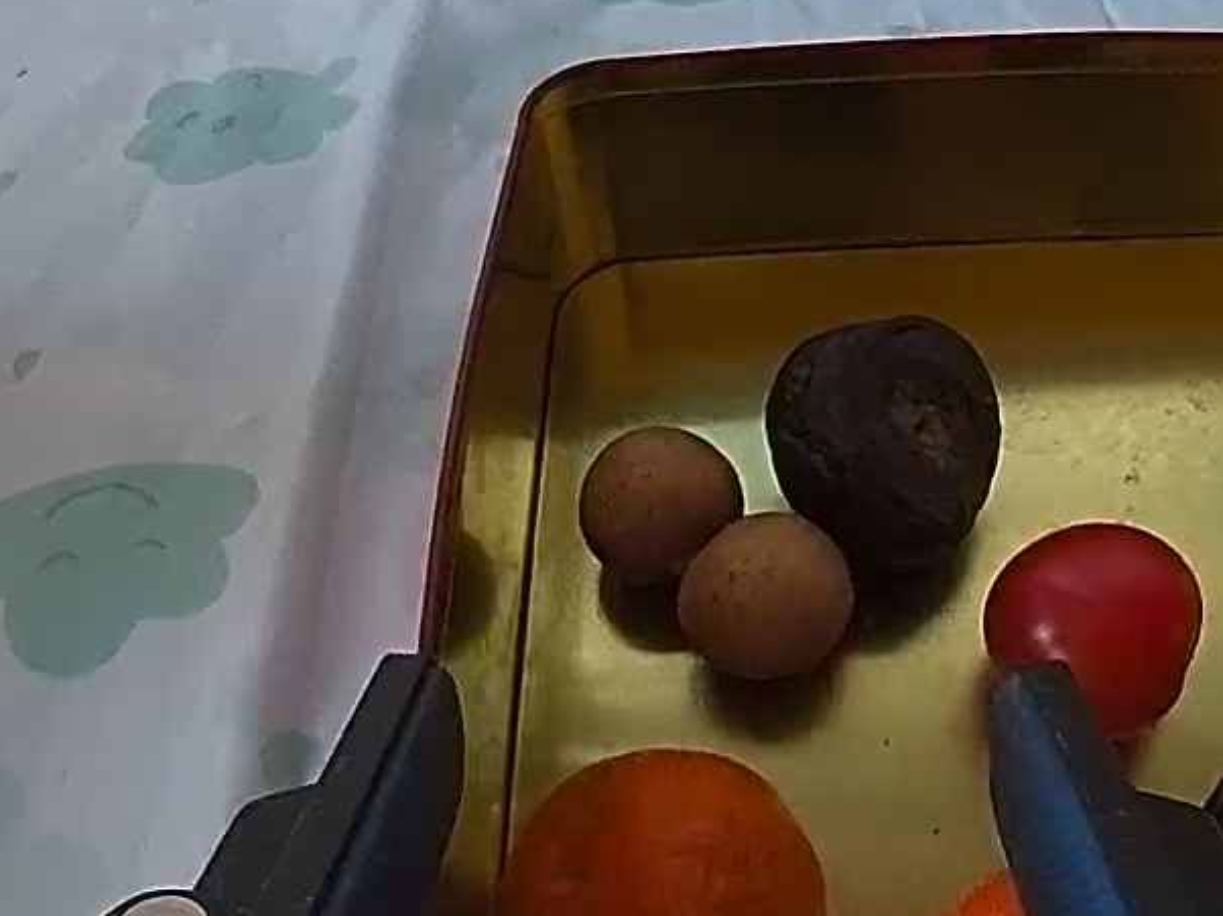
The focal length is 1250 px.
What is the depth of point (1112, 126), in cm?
21.9
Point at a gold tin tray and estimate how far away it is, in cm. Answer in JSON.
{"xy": [1122, 143], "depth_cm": 22.2}
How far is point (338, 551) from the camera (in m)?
0.205
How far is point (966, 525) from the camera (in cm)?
18.7
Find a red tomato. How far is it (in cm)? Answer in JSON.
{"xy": [1102, 620], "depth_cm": 16.1}
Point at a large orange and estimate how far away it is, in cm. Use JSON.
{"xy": [665, 914], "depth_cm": 12.8}
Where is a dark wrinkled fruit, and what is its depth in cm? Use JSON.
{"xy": [888, 437], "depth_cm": 18.2}
